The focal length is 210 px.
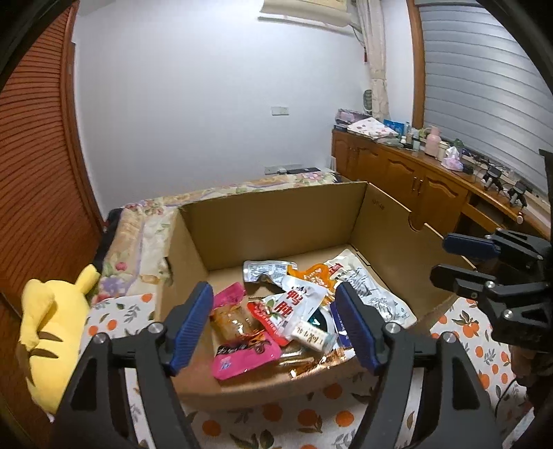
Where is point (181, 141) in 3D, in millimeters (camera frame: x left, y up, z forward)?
(832, 784, 1645)

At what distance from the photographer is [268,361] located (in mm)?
181

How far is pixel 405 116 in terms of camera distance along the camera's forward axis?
4.857 feet

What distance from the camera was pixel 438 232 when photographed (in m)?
1.117

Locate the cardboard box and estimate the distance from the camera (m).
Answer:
(277, 221), 0.322 m

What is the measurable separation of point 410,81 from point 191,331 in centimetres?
219.3

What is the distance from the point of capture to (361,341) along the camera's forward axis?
0.246 ft

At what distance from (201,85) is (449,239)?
195.5 cm

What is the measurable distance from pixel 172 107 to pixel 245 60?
0.760 m

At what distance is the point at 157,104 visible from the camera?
4.525 ft

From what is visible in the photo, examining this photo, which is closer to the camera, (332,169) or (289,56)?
(289,56)

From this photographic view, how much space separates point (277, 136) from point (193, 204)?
1875 mm

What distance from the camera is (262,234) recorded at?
32.5cm

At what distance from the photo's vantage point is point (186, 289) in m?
0.207

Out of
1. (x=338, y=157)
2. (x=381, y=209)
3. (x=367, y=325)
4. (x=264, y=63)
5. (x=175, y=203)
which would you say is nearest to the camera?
(x=367, y=325)

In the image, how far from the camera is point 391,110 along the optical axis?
161.3 cm

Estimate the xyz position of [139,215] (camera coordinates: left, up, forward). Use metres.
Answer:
(0.690, 0.071, 0.922)

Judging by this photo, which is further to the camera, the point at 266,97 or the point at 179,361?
the point at 266,97
